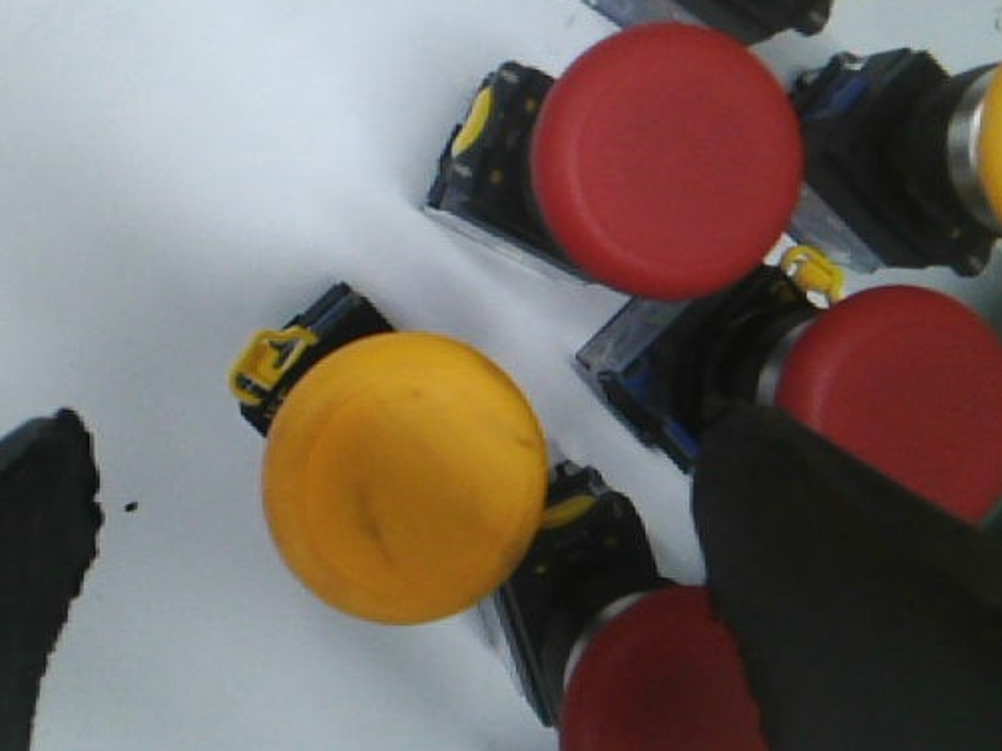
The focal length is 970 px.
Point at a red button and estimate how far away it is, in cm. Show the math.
Position in the image: (668, 156)
Opposite edges: (667, 24), (667, 297)
Size in the image = 297 - 24 = 273 px
True size ≈ 3.8 cm
Distance from the camera = focal length × true size / size in the image = 970 × 3.8 / 273 = 13.5 cm
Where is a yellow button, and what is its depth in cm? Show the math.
Position in the image: (407, 449)
Opposite edges: (405, 333), (405, 622)
Size in the image = 622 - 333 = 289 px
True size ≈ 3.9 cm
Distance from the camera = focal length × true size / size in the image = 970 × 3.9 / 289 = 13.1 cm
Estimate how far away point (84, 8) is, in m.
0.192
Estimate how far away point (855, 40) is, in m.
0.219
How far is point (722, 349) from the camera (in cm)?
17.1
